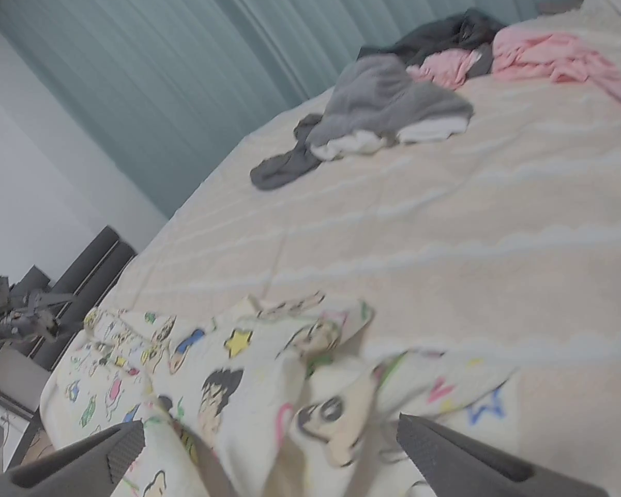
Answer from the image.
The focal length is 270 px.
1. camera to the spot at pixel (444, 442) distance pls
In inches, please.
2.5 inches, roughly.
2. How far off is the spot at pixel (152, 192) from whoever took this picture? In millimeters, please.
2132 millimeters or so.
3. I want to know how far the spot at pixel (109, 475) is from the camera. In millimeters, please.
45 millimeters, roughly.
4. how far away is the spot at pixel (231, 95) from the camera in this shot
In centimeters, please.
151.2 centimeters.
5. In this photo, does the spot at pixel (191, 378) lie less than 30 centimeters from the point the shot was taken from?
yes
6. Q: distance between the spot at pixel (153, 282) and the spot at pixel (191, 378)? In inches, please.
About 15.4 inches apart.
